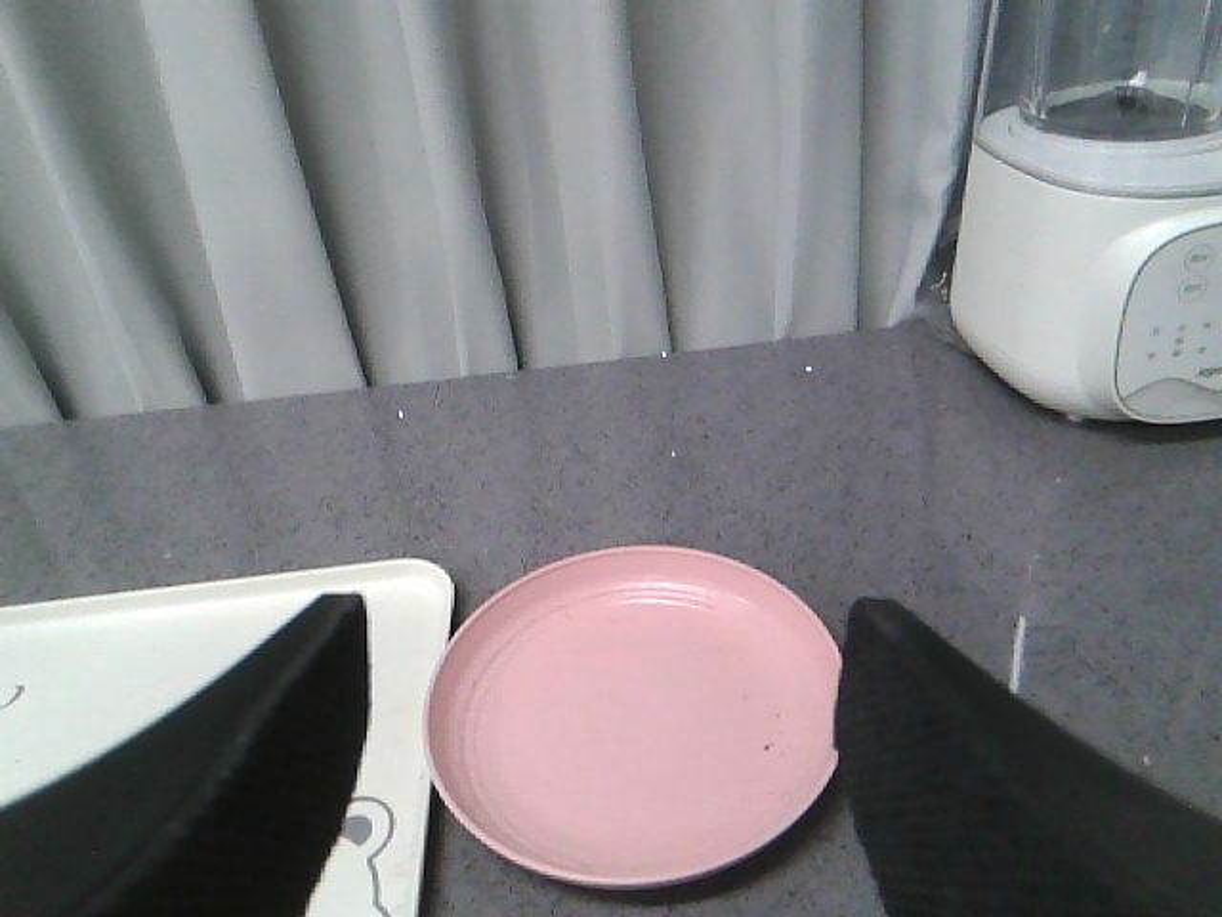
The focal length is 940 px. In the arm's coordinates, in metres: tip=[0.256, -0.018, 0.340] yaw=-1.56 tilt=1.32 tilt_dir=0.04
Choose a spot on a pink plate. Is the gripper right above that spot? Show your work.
Pink plate: pixel (634, 702)
Going straight down, the gripper lands: below the image
Error right in the image ≈ -0.012 m
Error up in the image ≈ 0.221 m
Image right, in the arm's axes = (cos(yaw), sin(yaw)) = (cos(-1.56), sin(-1.56)) = (0.011, -1.000)
Image up, in the arm's axes = (-sin(yaw), cos(yaw)) = (1.000, 0.011)
Move = error right · image right + error up · image up = -0.012 · (0.011, -1.000) + 0.221 · (1.000, 0.011) = (0.221, 0.014) m
New position = tip + move = (0.256, -0.018) + (0.221, 0.014) = (0.477, -0.004) m
Length of the move = √(0.221² + 0.014²) = 0.221 m
Lined up (within 0.02 m)? 0.221 ≥ 0.02, so no
